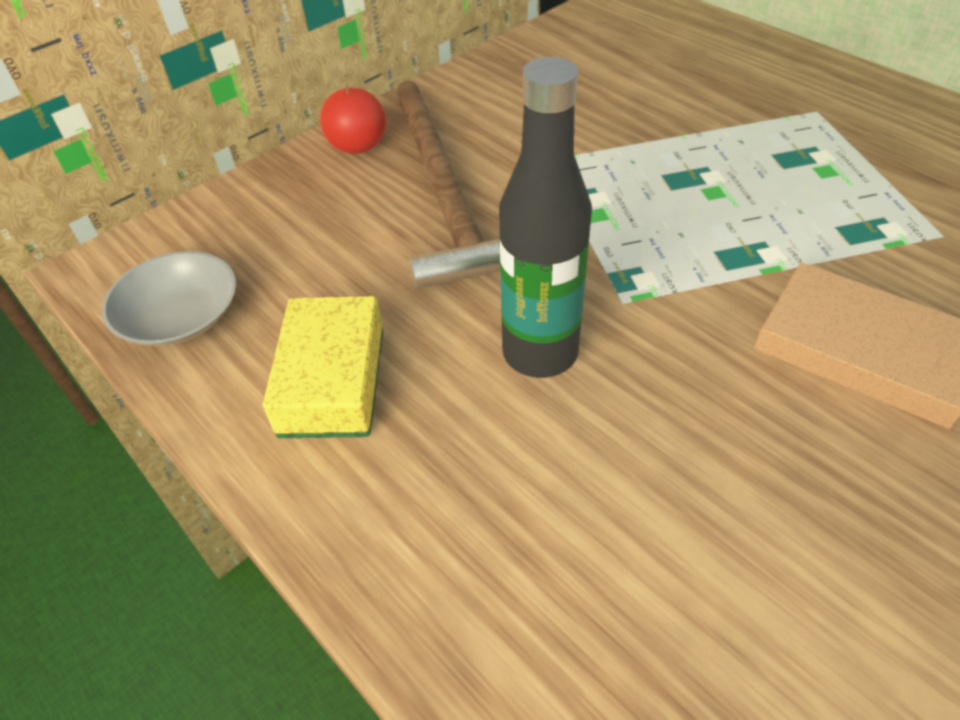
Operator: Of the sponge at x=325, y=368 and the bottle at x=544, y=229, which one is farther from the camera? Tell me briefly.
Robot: The more distant is the sponge.
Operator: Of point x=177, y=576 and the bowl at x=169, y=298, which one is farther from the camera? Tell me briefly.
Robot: The more distant is point x=177, y=576.
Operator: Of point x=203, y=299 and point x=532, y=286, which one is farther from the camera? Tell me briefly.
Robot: The more distant is point x=203, y=299.
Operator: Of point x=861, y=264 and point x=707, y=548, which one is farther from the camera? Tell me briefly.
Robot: The more distant is point x=861, y=264.
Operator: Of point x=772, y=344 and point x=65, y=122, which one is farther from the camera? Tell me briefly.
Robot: The more distant is point x=65, y=122.
